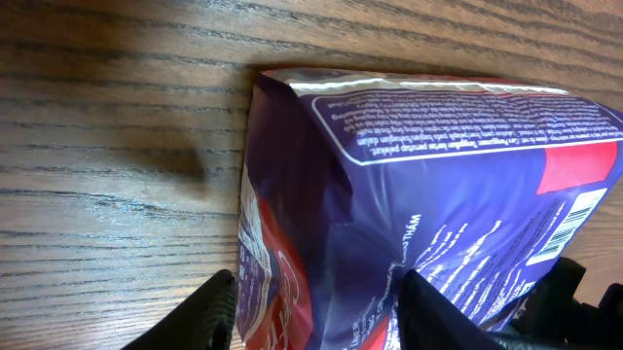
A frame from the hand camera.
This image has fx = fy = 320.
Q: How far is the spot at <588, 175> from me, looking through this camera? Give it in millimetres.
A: 93
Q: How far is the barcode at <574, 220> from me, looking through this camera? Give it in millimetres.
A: 108
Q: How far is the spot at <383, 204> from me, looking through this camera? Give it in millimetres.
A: 61
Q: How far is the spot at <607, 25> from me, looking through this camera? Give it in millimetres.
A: 150
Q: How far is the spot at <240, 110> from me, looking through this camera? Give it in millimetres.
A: 97
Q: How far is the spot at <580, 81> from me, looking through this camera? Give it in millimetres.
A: 166
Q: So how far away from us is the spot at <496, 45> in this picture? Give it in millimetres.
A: 127
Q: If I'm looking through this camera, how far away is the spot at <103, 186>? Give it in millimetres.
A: 92
